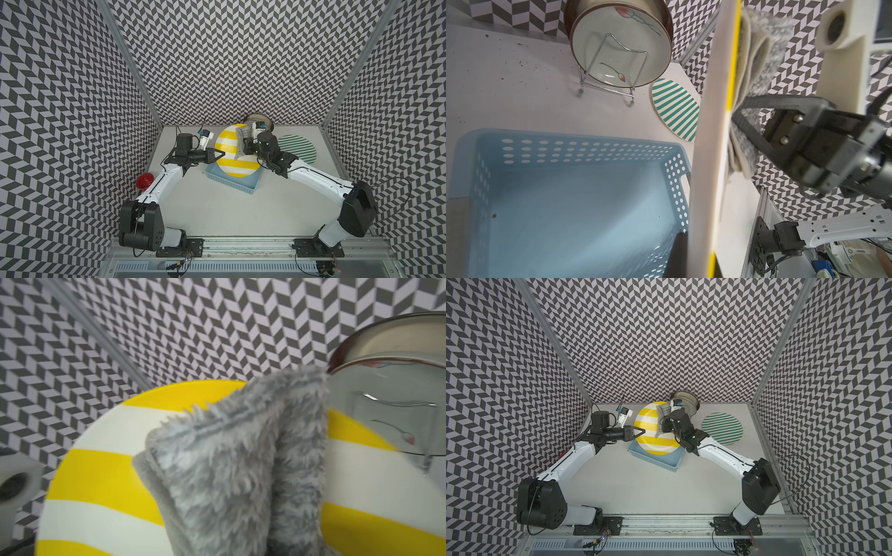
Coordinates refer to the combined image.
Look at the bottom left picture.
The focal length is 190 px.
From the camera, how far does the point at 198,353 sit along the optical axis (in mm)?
493

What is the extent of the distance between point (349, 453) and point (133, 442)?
0.375ft

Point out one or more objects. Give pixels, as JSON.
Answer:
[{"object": "cloth", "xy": [237, 473]}]

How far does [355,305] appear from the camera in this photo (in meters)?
0.30

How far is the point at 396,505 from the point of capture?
0.274 feet

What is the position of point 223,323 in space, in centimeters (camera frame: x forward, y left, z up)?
(40.8, -0.2, 17.9)

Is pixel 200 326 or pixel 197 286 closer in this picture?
pixel 197 286

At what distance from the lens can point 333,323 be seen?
0.34 metres

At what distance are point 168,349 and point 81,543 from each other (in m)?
0.47

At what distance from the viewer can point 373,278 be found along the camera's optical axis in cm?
27.6

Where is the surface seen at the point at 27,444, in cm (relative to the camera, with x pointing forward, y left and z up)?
(43.6, 44.3, -5.9)

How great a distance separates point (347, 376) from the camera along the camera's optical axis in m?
0.25

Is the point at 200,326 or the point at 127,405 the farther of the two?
the point at 200,326

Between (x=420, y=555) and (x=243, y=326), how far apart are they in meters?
0.39

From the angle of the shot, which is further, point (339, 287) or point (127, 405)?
point (339, 287)

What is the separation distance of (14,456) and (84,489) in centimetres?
6.2

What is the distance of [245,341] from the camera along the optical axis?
0.42 meters

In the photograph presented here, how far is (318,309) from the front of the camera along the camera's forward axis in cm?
32.6
